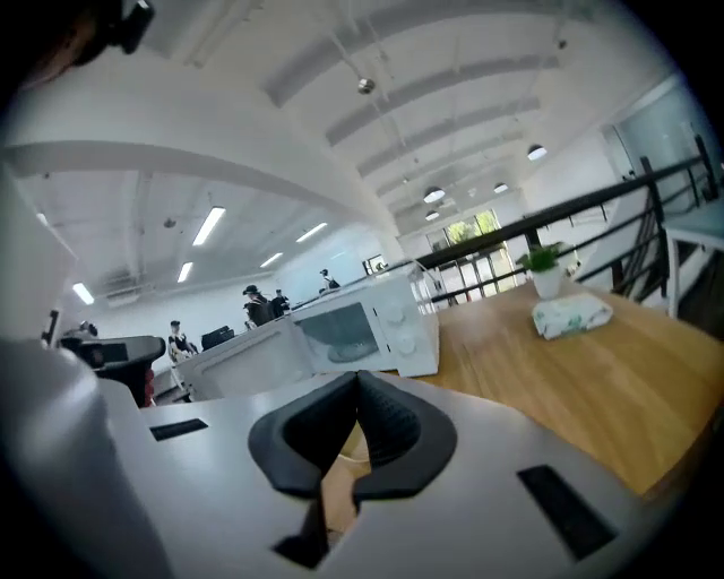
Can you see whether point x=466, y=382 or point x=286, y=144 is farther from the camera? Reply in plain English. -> Of point x=466, y=382 and point x=286, y=144, the one sitting further away is point x=286, y=144.
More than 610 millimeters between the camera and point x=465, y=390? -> No.
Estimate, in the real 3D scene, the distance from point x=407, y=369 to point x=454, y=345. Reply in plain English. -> distance from point x=407, y=369 to point x=454, y=345 is roughly 183 millimeters
